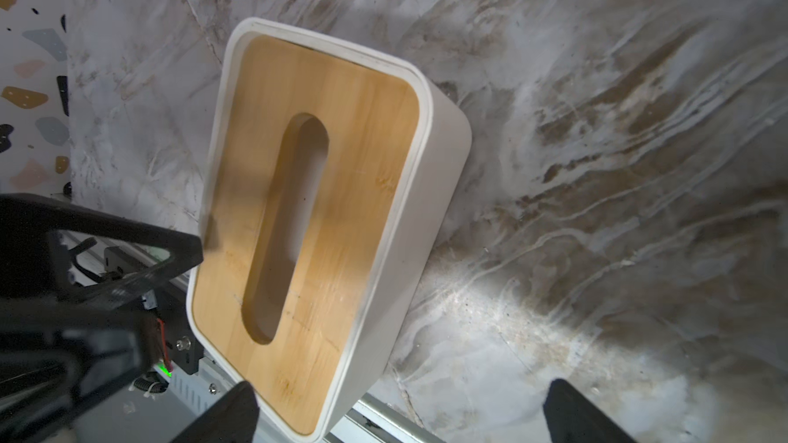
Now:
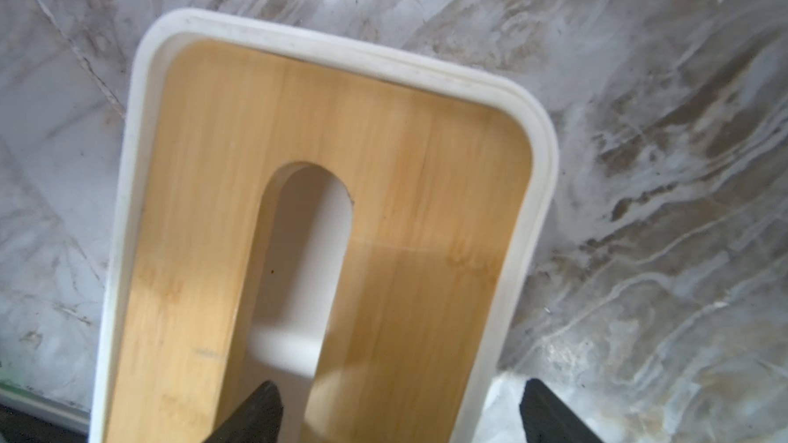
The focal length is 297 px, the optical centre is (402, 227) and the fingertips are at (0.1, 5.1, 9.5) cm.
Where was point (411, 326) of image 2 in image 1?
[352, 222]
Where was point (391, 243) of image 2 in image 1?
[346, 167]
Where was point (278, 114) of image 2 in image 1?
[294, 81]
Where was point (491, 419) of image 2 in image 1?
[437, 330]
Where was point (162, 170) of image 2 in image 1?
[236, 114]
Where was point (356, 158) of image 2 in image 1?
[333, 111]
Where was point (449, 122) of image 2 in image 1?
[384, 90]
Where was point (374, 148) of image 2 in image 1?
[344, 105]
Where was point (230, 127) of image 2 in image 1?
[270, 89]
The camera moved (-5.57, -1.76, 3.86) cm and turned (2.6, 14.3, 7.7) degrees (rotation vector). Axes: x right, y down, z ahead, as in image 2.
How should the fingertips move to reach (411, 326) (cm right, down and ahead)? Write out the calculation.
Same point in image 1: (352, 222)
Lens distortion: small
Without the rotation = (352, 222) rotated by (-2.6, -14.3, -7.7) degrees = (272, 248)
Parallax in x = 272 - 411 = -139 px
Pixels from centre = 272 - 402 = -130 px
Depth = (focal length · move right - pixels from centre · move ahead) / parallax = (297 · (-5.57) - (-130) · 3.86) / (-139) = (-1654.29 - (-501.8)) / (-139) = -1152.49 / (-139) = 8.3 cm
Right of the camera ≈ 0.3 cm
Down from the camera ≈ 2.6 cm
Offset = (right, down, depth) - fingertips = (0.3, 2.6, 8.3) - (0.1, 5.1, 9.5) = (0.2, -2.5, -1.2) cm
Between the fingers? no
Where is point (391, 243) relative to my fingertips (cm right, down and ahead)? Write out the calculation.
Same point in image 1: (346, 167)
Lens distortion: small
Without the rotation = (346, 167) rotated by (-2.6, -14.3, -7.7) degrees = (257, 190)
Parallax in x = 257 - 391 = -134 px
Pixels from centre = 257 - 402 = -145 px
Depth = (focal length · move right - pixels from centre · move ahead) / parallax = (297 · (-5.57) - (-145) · 3.86) / (-134) = (-1654.29 - (-559.7)) / (-134) = -1094.59 / (-134) = 8.2 cm
Right of the camera = (x - centre x) · depth / focal length = (391 - 402) · 8.2 / 297 = -0.3 cm
Down from the camera = (y - centre y) · depth / focal length = (243 - 227) · 8.2 / 297 = 0.4 cm
Offset = (right, down, depth) - fingertips = (-0.3, 0.4, 8.2) - (0.1, 5.1, 9.5) = (-0.4, -4.7, -1.3) cm
Between the fingers? no
